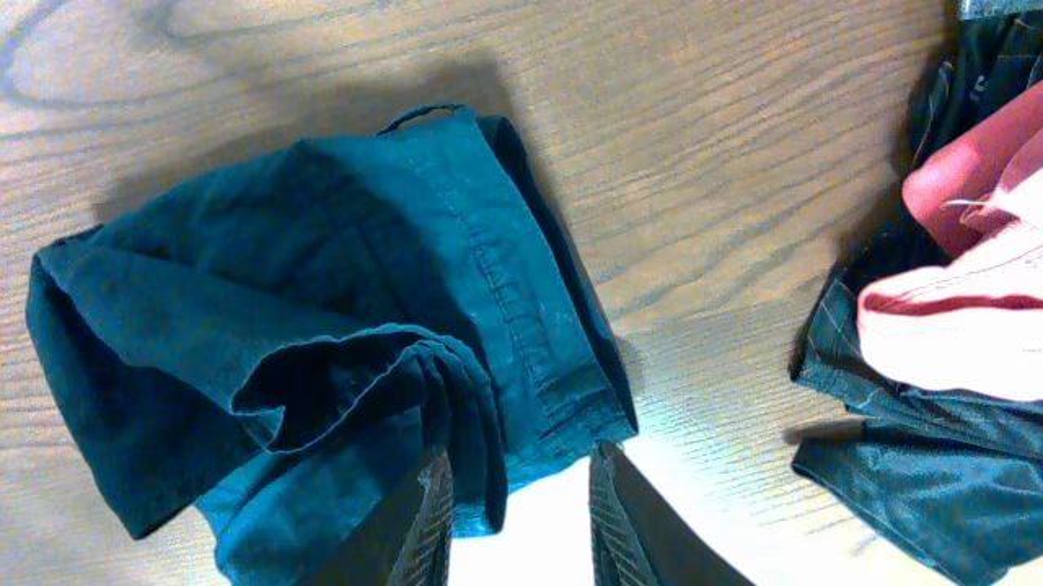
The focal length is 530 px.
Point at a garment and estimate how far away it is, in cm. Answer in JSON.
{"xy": [328, 318], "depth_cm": 26.1}
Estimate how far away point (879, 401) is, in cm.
30.0
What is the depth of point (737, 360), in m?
0.321
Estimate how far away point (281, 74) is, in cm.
31.0
